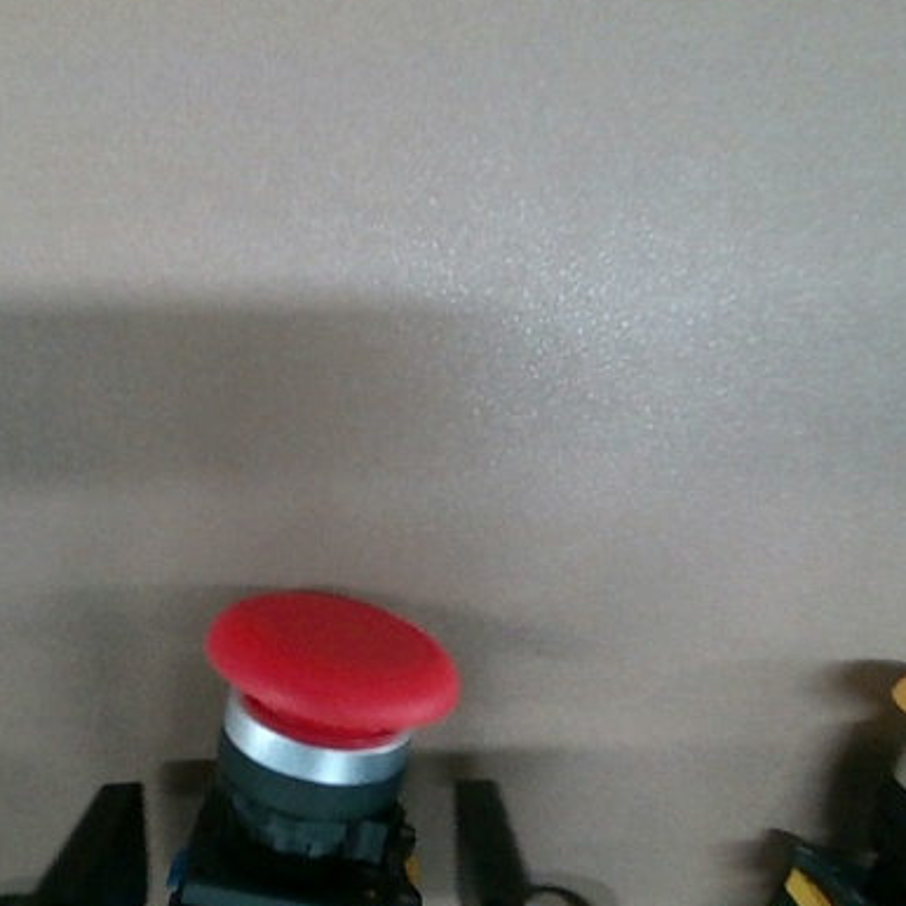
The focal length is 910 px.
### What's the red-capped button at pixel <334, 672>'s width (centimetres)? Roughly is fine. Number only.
4

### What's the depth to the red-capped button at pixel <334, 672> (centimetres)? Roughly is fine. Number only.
13

